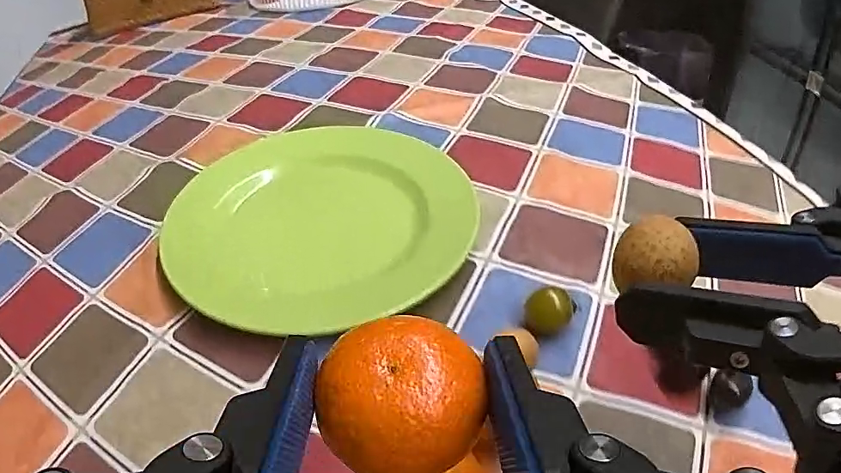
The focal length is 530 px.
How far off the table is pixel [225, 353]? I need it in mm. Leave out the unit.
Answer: 0
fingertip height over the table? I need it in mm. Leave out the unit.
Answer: 128
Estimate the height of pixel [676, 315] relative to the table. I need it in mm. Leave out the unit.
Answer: 142
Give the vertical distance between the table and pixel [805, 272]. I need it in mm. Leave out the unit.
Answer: 147
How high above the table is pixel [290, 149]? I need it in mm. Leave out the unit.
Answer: 18
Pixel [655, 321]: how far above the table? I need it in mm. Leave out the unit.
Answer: 137
